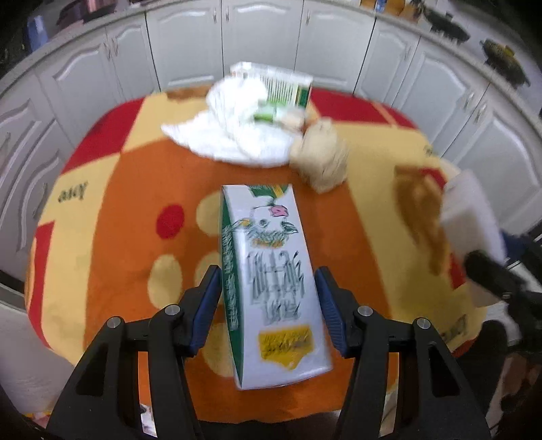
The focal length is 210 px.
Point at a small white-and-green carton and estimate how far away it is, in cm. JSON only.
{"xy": [273, 313], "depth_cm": 9.0}
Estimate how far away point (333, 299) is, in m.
0.085
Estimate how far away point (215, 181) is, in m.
0.181
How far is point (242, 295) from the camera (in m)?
0.092
